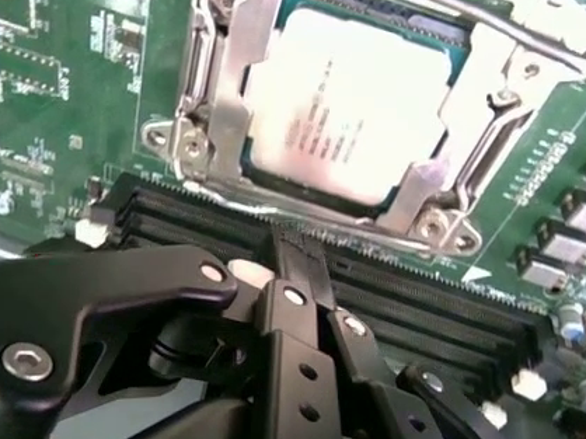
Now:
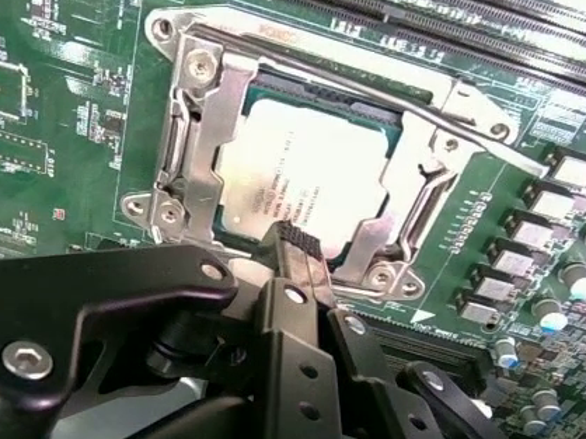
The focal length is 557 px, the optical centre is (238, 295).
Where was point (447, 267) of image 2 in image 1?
[511, 220]
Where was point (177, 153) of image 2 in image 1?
[201, 75]
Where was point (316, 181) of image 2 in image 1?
[359, 114]
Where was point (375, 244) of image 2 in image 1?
[426, 190]
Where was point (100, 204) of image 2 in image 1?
[119, 132]
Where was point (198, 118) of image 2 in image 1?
[225, 32]
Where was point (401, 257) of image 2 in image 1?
[457, 205]
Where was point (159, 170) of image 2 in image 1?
[181, 94]
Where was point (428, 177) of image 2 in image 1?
[497, 111]
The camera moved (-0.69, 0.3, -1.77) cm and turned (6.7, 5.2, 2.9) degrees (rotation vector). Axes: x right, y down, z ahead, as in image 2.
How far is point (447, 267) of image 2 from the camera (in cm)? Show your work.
Match in image 1: (511, 220)
Lens distortion: small
Corrected for the turn = (511, 220) rotated by (-6.7, -5.2, -2.9) degrees = (446, 275)
Parallax in y = 275 - 267 = 8 px, too small to triangulate
Depth by eye ≈ 17.7 cm
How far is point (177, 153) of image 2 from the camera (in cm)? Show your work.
Match in image 1: (201, 75)
Lens distortion: small
Corrected for the turn = (201, 75) rotated by (-6.7, -5.2, -2.9) degrees = (143, 149)
Parallax in x = 143 - 177 = -34 px
Pixels from centre = 143 - 238 = -95 px
Depth = (focal length · move right - pixels from centre · move ahead) / parallax = (557 · (-0.69) - (-95) · (-1.77)) / (-34) = (-384.33 - 168.15) / (-34) = -552.48 / (-34) = 16.2 cm
